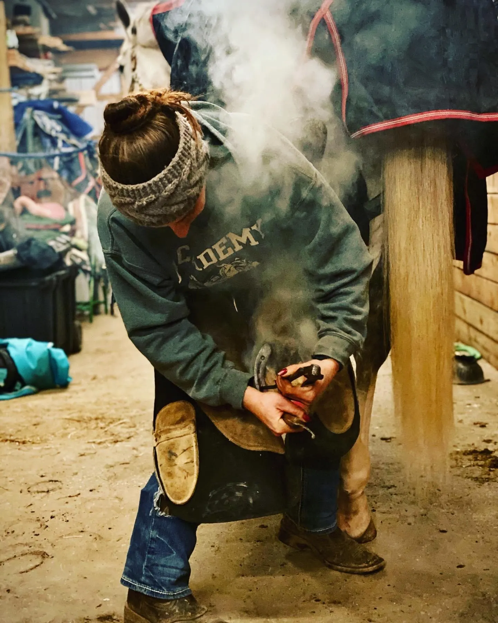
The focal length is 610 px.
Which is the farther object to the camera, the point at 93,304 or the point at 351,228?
the point at 93,304

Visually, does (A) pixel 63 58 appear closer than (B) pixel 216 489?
No

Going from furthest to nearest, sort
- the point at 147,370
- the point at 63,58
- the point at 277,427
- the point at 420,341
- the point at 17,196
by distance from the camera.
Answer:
1. the point at 63,58
2. the point at 17,196
3. the point at 147,370
4. the point at 420,341
5. the point at 277,427

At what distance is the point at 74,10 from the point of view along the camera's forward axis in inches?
223

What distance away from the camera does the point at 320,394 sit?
126 centimetres

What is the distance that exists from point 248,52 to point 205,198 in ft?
1.60

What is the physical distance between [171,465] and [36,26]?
5.33 meters

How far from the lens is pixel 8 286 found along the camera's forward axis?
3404 mm

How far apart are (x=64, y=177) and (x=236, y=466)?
13.1ft

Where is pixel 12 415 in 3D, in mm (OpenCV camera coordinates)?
(-1037, 454, 2666)

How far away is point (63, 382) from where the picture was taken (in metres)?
3.05

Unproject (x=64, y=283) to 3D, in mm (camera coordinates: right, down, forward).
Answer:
(-1139, -174, 3752)

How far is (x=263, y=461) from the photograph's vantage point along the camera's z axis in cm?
126

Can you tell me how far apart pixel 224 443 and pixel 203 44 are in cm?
94

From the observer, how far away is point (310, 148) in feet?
4.75

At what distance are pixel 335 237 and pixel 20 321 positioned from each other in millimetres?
2679

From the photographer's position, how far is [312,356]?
1.22 meters

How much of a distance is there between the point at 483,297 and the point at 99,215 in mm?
2249

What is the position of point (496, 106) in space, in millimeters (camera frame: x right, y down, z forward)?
(498, -413, 1225)

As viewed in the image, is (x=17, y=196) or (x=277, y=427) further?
(x=17, y=196)

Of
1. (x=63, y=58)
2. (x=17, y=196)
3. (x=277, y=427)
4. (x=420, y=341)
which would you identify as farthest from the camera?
(x=63, y=58)

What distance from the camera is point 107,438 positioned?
237cm

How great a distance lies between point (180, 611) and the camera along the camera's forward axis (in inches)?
48.9
